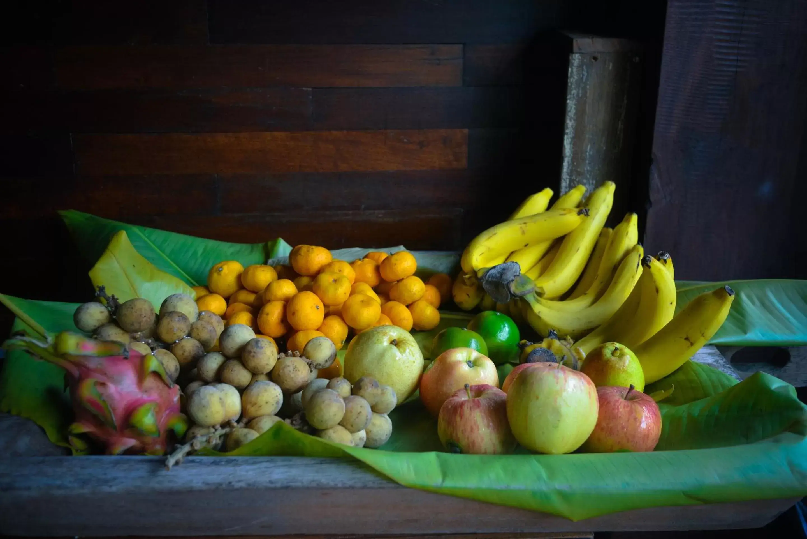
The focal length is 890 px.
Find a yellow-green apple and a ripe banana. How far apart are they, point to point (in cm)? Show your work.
Yellow-green apple: pixel (551, 408), depth ≈ 65.7 cm
Ripe banana: pixel (518, 235), depth ≈ 95.0 cm
Difference across the image ≈ 14.0 cm
Depth difference = 95.0 - 65.7 = 29.3 cm
Straight-line distance = sqrt(difference across the image^2 + depth difference^2) = sqrt(14.0^2 + 29.3^2) = 32.5 cm
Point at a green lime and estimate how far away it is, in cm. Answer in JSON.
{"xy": [497, 335], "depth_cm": 85.2}
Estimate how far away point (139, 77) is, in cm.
118.0
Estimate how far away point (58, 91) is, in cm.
117.4
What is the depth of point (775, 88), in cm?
102.9
